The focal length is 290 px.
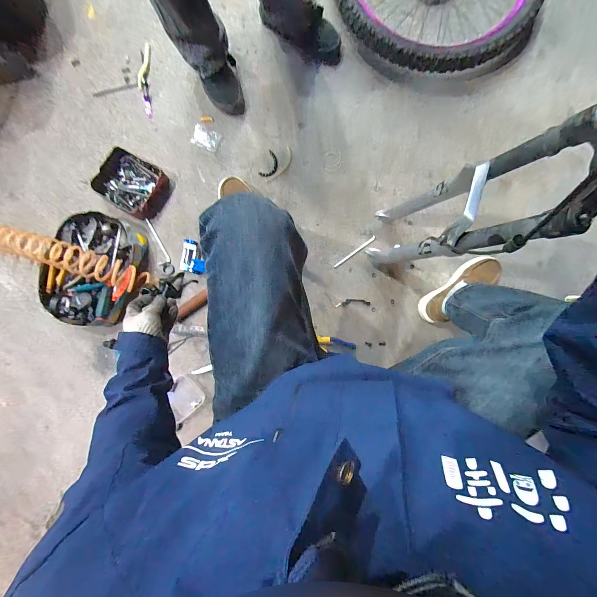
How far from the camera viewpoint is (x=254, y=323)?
0.369 m

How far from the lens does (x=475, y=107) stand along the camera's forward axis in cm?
88.4

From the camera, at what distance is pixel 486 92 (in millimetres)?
878

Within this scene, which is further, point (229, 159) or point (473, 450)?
point (229, 159)

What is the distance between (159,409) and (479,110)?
1.169m

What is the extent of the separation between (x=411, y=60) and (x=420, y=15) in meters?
0.156

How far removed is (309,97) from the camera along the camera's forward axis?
0.861m

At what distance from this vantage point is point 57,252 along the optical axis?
0.750 meters

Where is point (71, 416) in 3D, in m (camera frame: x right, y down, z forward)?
(-0.664, 0.345, 0.838)

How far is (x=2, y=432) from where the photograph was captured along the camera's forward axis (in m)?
0.845

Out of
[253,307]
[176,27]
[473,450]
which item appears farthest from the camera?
[176,27]

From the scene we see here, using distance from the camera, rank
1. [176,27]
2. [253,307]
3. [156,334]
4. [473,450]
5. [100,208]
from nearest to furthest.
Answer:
1. [473,450]
2. [253,307]
3. [156,334]
4. [176,27]
5. [100,208]

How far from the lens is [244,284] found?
1.181 ft

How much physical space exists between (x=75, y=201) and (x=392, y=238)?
929mm

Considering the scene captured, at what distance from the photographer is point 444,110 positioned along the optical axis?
887 millimetres

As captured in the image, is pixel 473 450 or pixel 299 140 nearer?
pixel 473 450

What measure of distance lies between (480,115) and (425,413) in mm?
1014

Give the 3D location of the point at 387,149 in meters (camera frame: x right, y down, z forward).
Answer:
(0.273, -0.458, 0.882)

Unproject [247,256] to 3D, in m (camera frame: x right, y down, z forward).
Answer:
(-0.061, -0.051, 0.348)

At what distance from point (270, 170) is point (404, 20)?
60.4cm

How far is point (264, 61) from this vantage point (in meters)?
0.863

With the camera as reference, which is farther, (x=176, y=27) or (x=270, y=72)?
(x=270, y=72)

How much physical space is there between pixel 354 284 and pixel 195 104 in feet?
2.325
